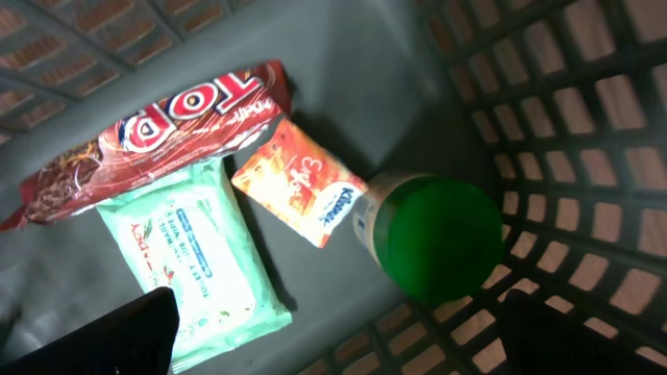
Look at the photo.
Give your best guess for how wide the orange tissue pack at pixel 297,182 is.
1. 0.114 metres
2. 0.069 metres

2. 0.069 metres

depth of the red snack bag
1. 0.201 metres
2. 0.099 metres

1. 0.201 metres

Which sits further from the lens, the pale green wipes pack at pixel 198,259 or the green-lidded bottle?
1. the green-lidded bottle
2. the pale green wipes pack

2. the pale green wipes pack

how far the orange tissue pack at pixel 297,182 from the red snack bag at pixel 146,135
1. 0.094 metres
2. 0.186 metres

1. 0.094 metres

